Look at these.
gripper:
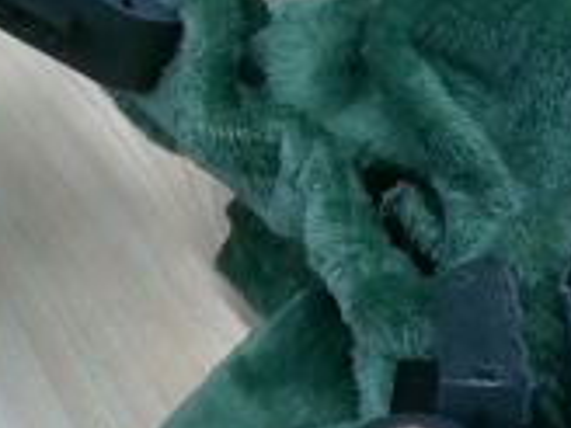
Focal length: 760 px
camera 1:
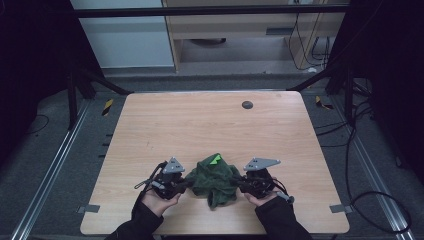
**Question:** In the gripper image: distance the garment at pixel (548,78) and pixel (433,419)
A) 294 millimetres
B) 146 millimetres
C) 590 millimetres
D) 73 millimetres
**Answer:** D

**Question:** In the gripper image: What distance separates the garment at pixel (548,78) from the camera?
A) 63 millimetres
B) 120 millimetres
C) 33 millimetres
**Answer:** B

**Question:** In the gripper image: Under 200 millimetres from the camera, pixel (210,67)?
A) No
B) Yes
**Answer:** B

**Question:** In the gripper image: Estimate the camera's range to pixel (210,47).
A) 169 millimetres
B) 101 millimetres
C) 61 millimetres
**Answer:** A

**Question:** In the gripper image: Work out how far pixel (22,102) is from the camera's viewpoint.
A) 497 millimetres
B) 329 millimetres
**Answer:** B

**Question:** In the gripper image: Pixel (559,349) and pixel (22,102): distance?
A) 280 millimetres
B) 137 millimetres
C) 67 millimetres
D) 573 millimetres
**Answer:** A

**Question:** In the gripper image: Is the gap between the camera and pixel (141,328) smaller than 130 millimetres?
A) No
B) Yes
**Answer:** A

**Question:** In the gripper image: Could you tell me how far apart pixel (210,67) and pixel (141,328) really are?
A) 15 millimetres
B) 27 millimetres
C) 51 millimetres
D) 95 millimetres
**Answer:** D

